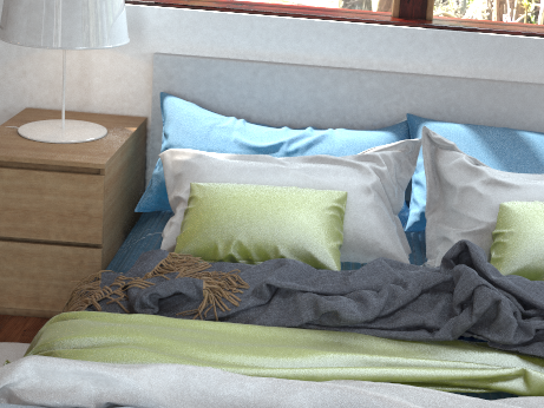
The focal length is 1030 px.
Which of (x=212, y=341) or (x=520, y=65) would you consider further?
(x=520, y=65)

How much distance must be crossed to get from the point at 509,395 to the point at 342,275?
1.61 ft

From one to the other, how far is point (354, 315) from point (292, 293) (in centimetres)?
19

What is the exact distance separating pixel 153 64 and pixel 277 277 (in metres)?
1.32

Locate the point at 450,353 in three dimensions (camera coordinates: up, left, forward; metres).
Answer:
(-0.34, -0.40, 2.34)

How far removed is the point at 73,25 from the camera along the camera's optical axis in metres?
3.12

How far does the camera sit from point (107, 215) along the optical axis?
321 centimetres

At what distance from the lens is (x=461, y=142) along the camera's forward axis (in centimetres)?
339

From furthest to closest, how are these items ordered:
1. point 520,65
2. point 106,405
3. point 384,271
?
point 520,65
point 384,271
point 106,405

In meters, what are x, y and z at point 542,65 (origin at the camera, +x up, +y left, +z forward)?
(0.48, -0.94, 3.51)

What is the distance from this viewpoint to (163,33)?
3.60 m

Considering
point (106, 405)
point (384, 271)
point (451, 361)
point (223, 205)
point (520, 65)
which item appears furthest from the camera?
point (520, 65)

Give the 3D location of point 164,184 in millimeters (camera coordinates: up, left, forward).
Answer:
(66, 341, 3349)

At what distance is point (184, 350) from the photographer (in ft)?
7.42

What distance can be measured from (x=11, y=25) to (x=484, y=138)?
1554mm

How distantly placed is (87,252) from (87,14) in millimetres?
719

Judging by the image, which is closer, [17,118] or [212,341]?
[212,341]

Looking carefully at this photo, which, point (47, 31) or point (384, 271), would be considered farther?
point (47, 31)

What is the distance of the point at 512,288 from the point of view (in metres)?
2.44

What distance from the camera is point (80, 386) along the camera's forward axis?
2.11 meters

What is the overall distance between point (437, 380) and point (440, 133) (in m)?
1.35

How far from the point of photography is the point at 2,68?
12.1ft

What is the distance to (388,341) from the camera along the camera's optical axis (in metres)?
2.38
